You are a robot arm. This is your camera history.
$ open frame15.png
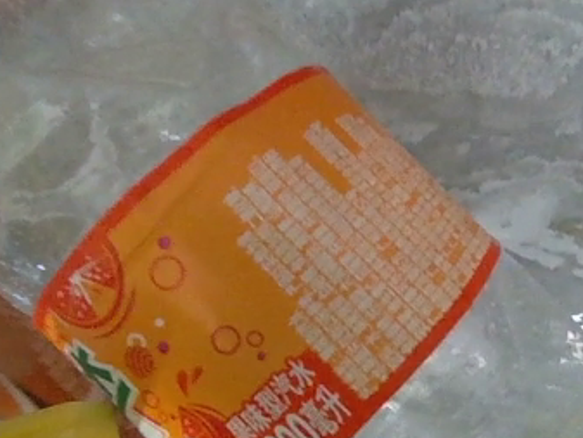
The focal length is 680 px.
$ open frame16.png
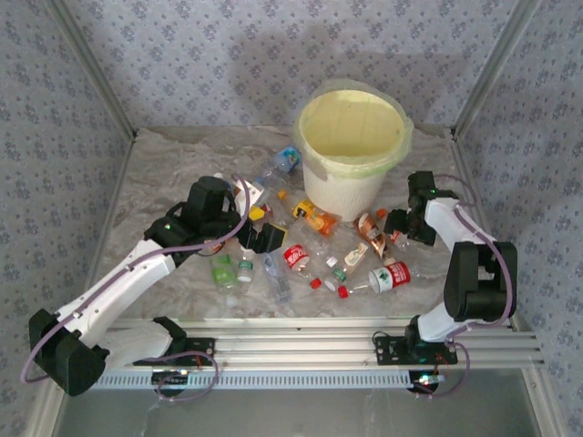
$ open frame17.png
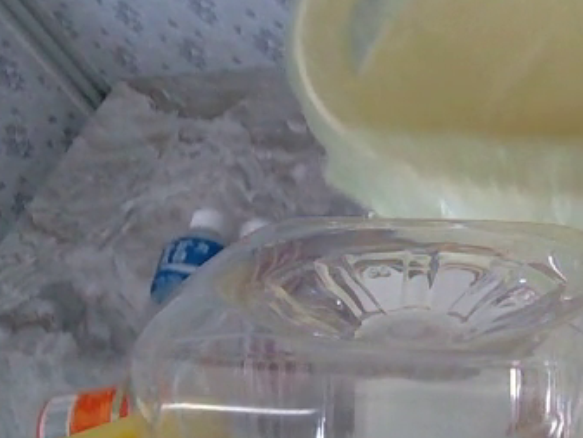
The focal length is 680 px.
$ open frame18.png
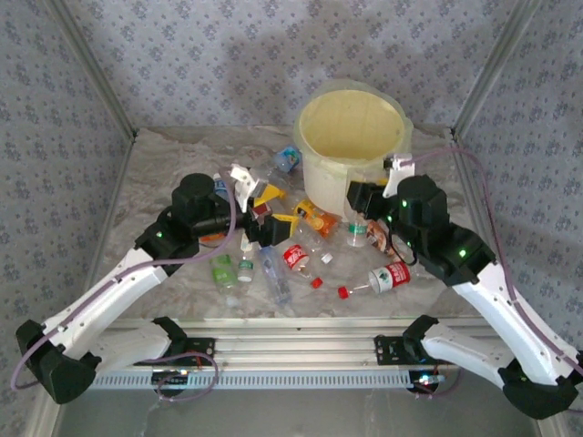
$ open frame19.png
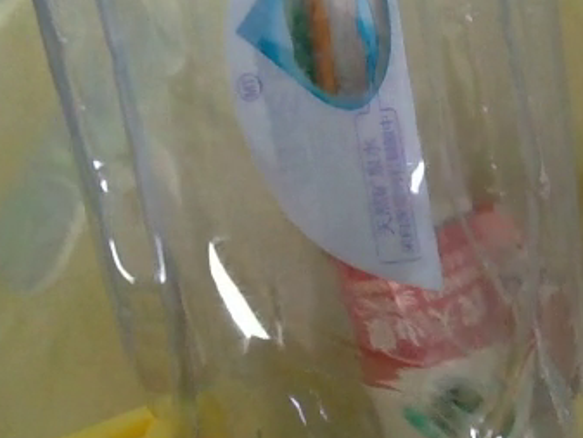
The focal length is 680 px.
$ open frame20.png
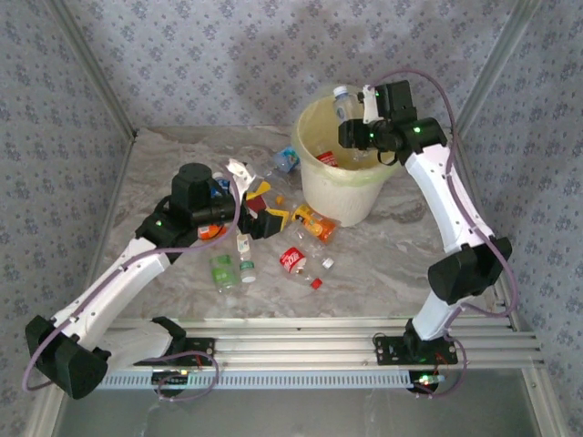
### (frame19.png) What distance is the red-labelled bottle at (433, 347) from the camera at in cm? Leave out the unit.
8.6

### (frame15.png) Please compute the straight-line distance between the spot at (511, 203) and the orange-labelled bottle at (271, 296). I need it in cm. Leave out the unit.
6.5

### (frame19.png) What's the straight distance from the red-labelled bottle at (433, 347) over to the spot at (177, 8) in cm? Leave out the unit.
5.8

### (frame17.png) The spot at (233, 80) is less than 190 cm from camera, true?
yep

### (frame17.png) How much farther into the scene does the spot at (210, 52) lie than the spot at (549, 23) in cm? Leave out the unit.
46.3

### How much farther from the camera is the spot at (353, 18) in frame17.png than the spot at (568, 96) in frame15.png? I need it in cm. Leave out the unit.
19.9

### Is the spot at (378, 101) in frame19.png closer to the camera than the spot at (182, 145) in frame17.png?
yep

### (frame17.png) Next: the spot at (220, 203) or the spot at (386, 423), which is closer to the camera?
spot at (386, 423)

